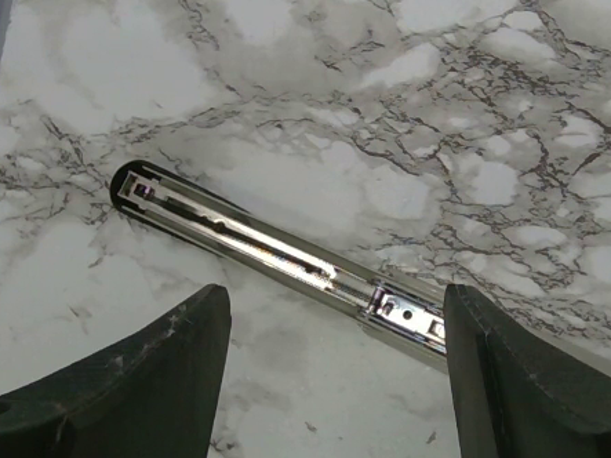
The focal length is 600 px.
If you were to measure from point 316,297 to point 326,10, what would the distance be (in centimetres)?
15.0

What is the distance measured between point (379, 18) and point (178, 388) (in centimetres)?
24.2

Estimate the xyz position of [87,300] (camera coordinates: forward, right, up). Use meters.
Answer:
(0.325, -0.113, -0.037)

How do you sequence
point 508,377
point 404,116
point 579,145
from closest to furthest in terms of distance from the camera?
point 508,377 → point 579,145 → point 404,116

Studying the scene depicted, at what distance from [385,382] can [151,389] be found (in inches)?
7.51

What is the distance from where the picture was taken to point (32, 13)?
14.57 inches

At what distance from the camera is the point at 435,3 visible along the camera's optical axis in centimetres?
29.1

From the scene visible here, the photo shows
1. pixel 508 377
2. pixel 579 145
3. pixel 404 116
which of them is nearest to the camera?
pixel 508 377

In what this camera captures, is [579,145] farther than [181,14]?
No

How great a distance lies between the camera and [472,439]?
0.11 meters

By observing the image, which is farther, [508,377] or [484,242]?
[484,242]

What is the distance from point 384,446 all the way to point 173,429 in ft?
0.59

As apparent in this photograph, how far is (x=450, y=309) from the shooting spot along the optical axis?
5.34 inches

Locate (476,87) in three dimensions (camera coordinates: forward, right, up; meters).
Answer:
(0.278, 0.082, 0.068)

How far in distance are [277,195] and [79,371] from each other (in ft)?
0.69

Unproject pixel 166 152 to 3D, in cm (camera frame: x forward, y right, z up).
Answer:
(32.5, -7.3, 4.1)

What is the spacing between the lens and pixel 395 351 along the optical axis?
27.0cm

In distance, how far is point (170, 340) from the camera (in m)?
0.11

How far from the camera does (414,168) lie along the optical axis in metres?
0.28

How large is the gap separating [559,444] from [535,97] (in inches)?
9.23

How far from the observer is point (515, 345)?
0.10 meters

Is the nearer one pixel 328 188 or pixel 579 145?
pixel 579 145

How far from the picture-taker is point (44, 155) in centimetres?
35.0
